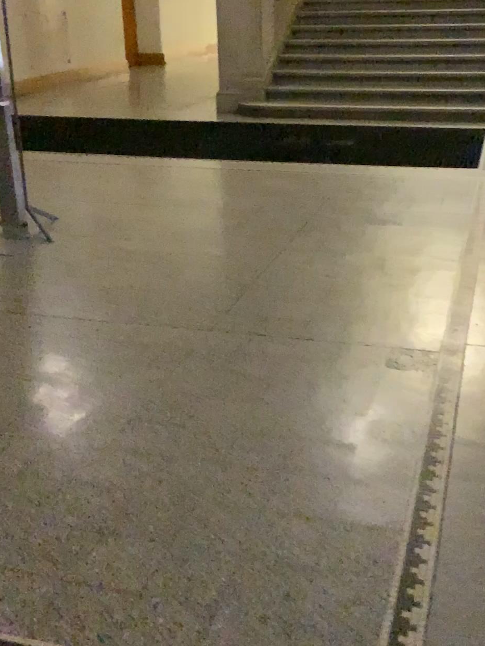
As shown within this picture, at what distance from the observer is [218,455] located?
2.73 metres

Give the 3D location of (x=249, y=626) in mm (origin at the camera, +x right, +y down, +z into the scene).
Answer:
(18, 710, 2014)

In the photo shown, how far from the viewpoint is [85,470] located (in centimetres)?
266

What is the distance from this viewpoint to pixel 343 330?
3595 mm

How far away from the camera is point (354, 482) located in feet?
8.36

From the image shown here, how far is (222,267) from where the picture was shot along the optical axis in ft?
14.4

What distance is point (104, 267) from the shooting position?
446 centimetres

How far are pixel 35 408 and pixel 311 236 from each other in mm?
2271

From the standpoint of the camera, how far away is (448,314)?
3.69 meters

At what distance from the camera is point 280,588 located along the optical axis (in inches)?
84.1

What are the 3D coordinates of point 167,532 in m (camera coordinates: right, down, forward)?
(-0.21, 0.58, 2.36)

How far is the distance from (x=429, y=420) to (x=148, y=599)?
120 cm

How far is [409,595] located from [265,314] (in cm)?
187

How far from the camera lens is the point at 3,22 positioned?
15.5 feet

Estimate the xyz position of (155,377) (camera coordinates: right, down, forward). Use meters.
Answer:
(-0.34, 0.21, 3.27)
